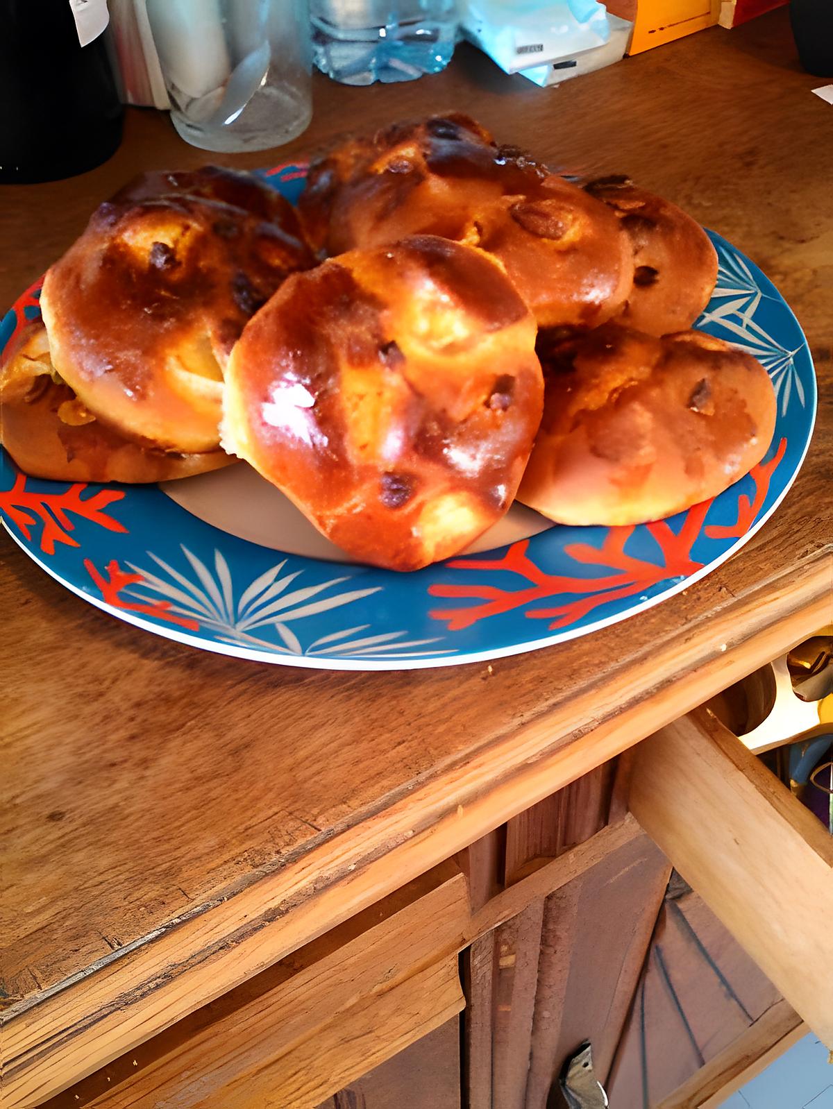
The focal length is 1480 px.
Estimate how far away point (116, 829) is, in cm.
47.9
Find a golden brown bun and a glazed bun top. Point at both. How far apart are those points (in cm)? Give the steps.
Golden brown bun: at (389, 400), depth ≈ 49.4 cm
Glazed bun top: at (476, 212), depth ≈ 54.6 cm
Offset in the image plane ≈ 8.0 cm
Depth offset = 54.6 - 49.4 = 5.2 cm
Distance = √(offset in the image plane² + depth offset²) = √(8.0² + 5.2²) = 9.5 cm
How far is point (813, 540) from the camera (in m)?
0.56
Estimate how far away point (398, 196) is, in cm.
55.6
